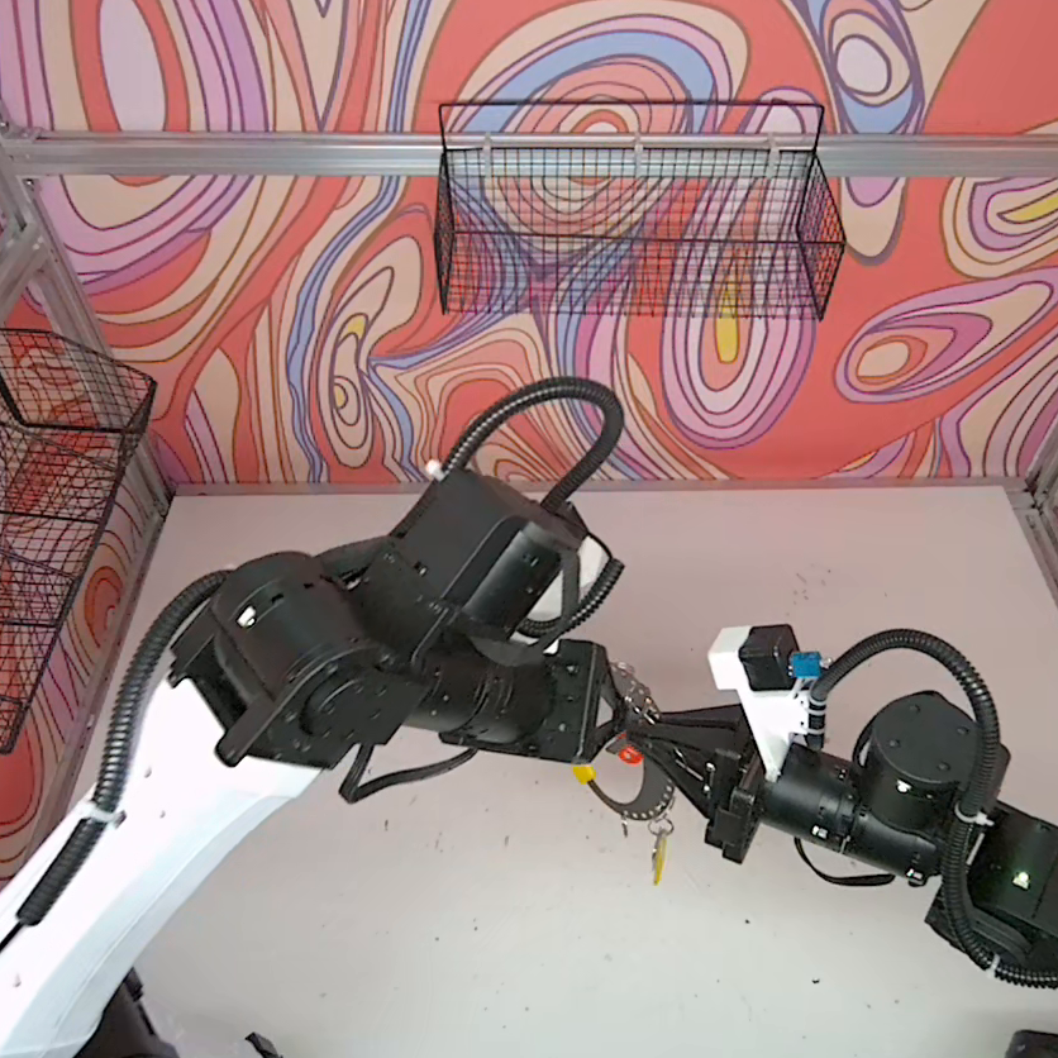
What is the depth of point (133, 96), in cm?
89.7
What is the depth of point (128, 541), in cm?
121.3
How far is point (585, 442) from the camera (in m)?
1.238
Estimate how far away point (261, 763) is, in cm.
36.9
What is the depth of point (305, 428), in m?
1.210
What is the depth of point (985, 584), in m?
1.143
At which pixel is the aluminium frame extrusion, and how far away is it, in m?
(29, 137), 0.894 m
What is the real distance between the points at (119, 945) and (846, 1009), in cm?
65.3
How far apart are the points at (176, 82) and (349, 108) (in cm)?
16.2
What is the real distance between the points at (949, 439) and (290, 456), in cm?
88.7
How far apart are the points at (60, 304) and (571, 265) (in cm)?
57.2
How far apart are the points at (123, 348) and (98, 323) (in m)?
0.044
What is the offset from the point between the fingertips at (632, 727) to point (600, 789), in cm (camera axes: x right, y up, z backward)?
-2.0, -5.4, -5.0
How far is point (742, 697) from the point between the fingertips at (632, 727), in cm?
10.9
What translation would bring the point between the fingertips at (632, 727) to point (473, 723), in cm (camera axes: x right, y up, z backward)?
-9.2, 2.9, 16.9
